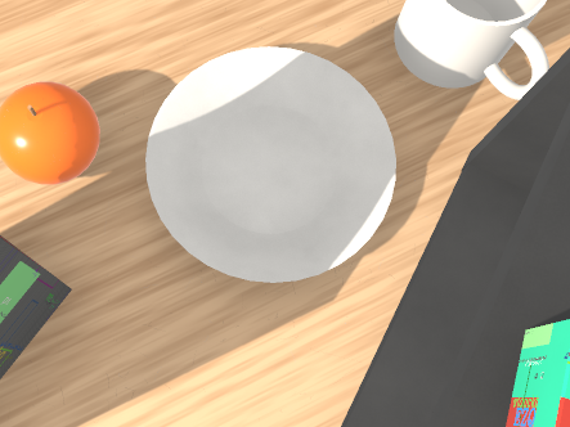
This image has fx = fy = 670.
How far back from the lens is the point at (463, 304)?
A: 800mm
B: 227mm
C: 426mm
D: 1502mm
C
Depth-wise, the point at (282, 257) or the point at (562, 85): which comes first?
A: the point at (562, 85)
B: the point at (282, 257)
A
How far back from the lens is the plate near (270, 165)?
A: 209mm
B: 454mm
B
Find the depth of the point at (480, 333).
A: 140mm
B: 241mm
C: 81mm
B
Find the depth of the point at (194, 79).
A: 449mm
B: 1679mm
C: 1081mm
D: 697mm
A
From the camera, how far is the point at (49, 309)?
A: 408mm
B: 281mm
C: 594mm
A
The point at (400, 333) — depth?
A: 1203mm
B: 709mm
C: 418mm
C
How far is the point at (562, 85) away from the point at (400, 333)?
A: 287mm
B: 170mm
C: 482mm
B
